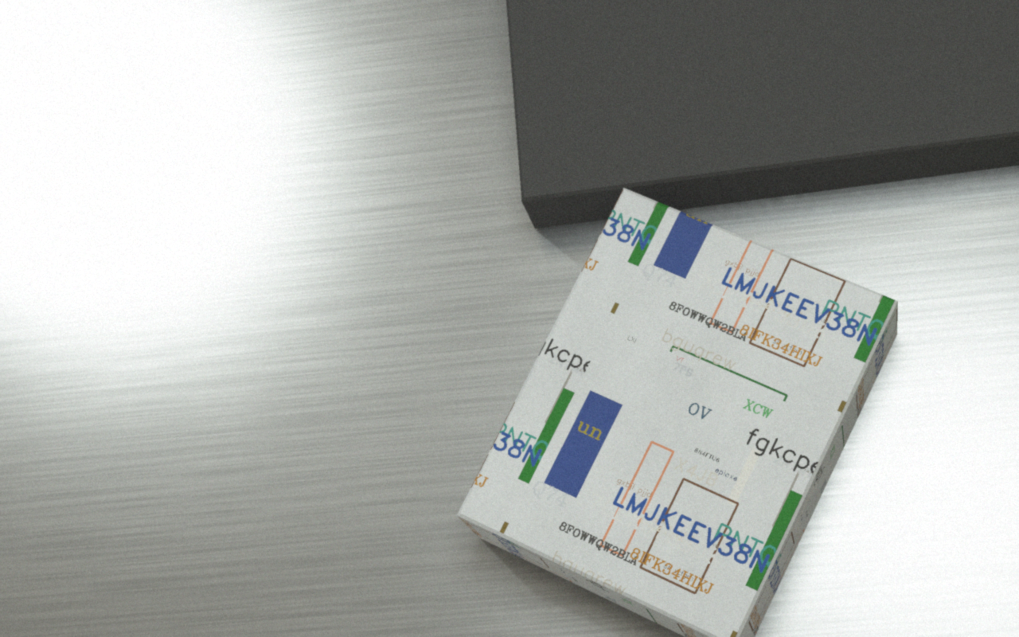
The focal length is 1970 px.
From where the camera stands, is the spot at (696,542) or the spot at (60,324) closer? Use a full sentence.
When the spot at (696,542) and the spot at (60,324) are compared by distance to the camera, the closer is the spot at (696,542).
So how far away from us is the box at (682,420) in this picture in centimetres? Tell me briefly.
The camera depth at the box at (682,420) is 49.2 cm.
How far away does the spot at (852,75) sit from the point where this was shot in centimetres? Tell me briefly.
The depth of the spot at (852,75) is 51.9 cm.
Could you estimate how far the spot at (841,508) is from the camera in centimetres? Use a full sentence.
The range from the camera to the spot at (841,508) is 50.9 cm.
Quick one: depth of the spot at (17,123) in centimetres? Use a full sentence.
Seen from the camera, the spot at (17,123) lies at a depth of 58.7 cm.
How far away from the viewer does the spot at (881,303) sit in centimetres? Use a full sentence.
Measured from the camera, the spot at (881,303) is 49.2 cm away.
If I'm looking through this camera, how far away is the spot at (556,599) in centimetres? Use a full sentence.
From the viewpoint of this photo, the spot at (556,599) is 51.5 cm away.
